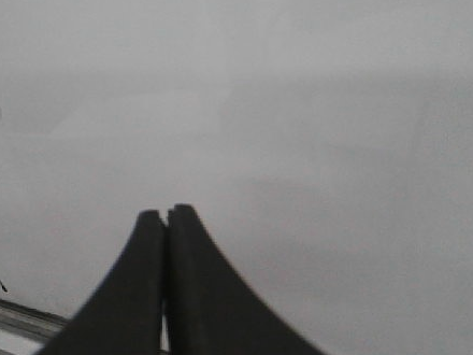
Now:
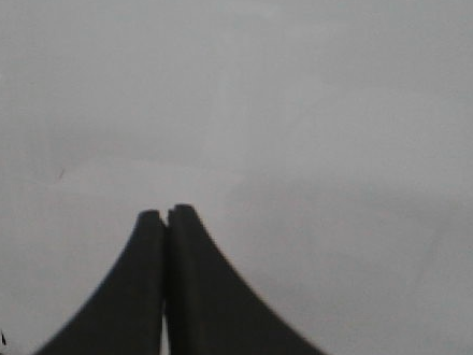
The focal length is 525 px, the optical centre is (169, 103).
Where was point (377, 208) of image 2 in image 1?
[304, 77]
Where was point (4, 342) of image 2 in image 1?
[5, 290]
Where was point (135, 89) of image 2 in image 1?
[40, 7]
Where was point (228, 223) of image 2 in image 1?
[167, 127]
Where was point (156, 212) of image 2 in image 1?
on the gripper
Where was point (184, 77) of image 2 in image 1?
out of view
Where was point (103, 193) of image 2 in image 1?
[44, 124]
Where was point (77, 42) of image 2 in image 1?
out of view
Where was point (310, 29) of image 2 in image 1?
out of view
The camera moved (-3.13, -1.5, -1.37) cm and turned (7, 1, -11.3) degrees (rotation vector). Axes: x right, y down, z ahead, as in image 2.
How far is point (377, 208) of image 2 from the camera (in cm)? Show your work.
In image 1: (304, 77)
Lens distortion: small
Without the rotation = (304, 77) rotated by (-7, -1, 11.3) degrees = (291, 167)
Shift in x = 291 − 377 = -86 px
Pixels from centre = 291 − 169 = 122 px
Depth = (focal length × move right − pixels from centre × move ahead) ÷ shift = (525 × (-3.13) − 122 × (-1.37)) ÷ (-86) = (-1643.25 − (-167.14)) ÷ (-86) = -1476.11 ÷ (-86) = 17.2 cm
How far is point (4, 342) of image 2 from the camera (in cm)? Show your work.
In image 1: (5, 290)
Lens distortion: small
Without the rotation = (5, 290) rotated by (-7, -1, 11.3) degrees = (-55, 327)
Shift in x = -55 − 4 = -59 px
Pixels from centre = -55 − 169 = -224 px
Depth = (focal length × move right − pixels from centre × move ahead) ÷ shift = (525 × (-3.13) − (-224) × (-1.37)) ÷ (-59) = (-1643.25 − 306.88) ÷ (-59) = -1950.13 ÷ (-59) = 33.1 cm
